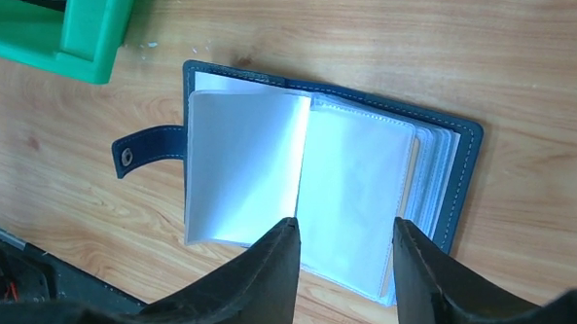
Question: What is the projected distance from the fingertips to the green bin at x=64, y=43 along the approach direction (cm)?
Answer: 13.0 centimetres

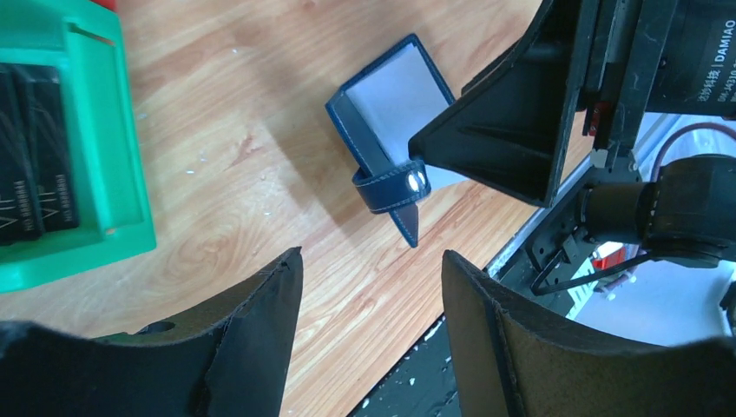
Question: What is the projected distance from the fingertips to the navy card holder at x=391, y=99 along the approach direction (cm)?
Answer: 16.2 centimetres

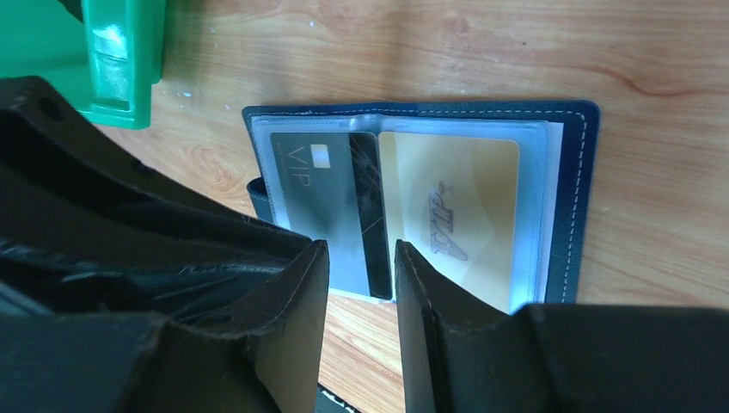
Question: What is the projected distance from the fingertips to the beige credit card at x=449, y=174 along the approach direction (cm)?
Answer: 1.4 centimetres

